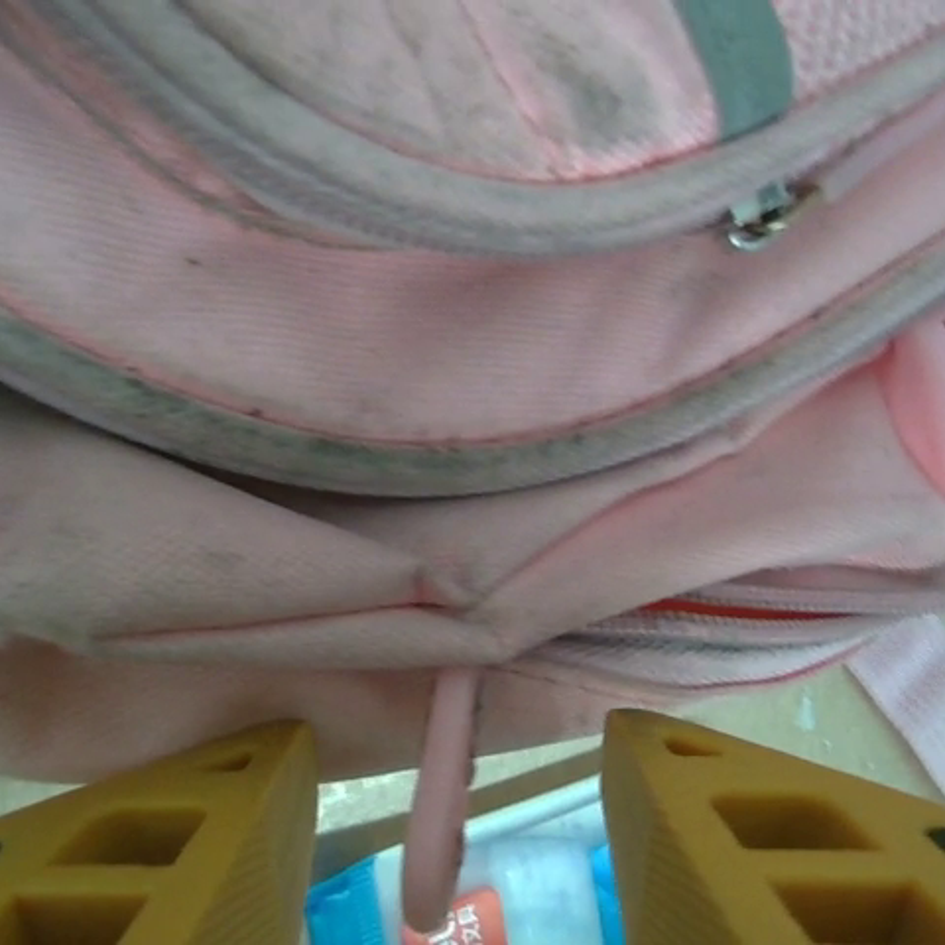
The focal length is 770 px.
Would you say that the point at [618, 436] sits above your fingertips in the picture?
yes
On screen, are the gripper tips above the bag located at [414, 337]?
no
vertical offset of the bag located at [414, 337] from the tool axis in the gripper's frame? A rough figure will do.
up 5 cm
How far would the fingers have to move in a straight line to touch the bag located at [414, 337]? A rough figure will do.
5 cm
